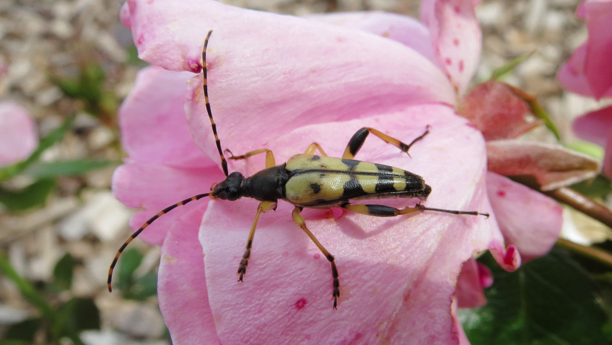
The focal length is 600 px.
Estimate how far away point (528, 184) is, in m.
0.046
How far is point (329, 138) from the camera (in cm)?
4.2
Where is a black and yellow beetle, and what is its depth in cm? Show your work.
Pixel: (313, 184)
Edge pixels: (120, 248), (487, 214)
Apparent size = sqrt((487 - 120)**2 + (248 - 214)**2) = 369 px
Actual size ~ 2.8 cm
Depth = focal length * actual size / apparent size = 600 * 2.8 / 369 = 4.6 cm
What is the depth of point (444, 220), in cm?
4.0
